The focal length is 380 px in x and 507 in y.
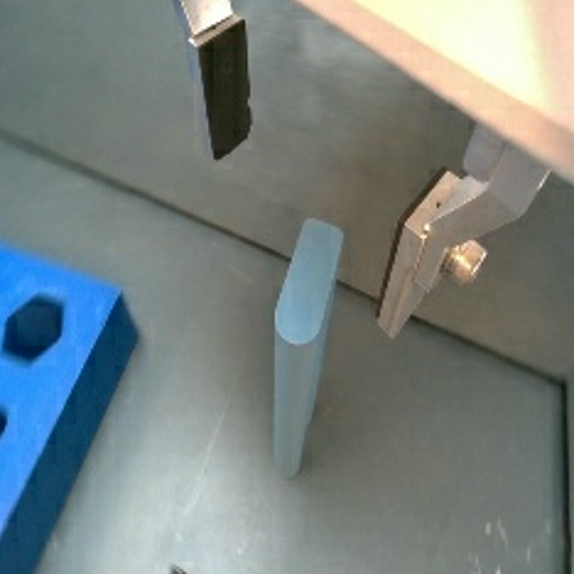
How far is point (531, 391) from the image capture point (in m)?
0.314

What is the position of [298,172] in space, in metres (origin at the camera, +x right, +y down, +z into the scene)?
(0.010, -0.077, 0.344)

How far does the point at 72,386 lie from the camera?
250 mm

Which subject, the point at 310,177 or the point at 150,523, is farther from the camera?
the point at 310,177

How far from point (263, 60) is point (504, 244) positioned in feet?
0.768

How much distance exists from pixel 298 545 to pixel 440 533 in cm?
9.9

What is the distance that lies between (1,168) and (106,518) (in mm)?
322

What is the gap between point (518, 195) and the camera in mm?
86

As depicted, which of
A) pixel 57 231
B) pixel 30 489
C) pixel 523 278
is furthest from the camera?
pixel 57 231

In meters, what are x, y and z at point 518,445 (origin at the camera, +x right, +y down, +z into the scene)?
(0.179, 0.092, 0.294)

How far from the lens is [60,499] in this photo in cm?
25.9

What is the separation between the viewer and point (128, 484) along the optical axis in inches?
10.73

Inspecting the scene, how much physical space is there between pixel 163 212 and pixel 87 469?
194mm

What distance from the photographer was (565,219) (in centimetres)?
29.2

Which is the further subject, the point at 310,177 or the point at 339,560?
the point at 310,177

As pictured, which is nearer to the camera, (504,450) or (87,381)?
(87,381)

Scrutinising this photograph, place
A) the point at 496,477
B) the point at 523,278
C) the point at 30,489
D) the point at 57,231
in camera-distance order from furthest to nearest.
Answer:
the point at 57,231 → the point at 523,278 → the point at 496,477 → the point at 30,489

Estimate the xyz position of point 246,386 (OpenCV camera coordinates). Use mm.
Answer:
(-33, 60, 309)

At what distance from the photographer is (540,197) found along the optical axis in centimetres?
29.4

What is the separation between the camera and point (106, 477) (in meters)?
0.274

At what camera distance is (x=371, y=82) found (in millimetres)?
317

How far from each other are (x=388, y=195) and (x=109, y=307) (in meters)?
0.233

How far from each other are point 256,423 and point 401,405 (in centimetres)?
11.5
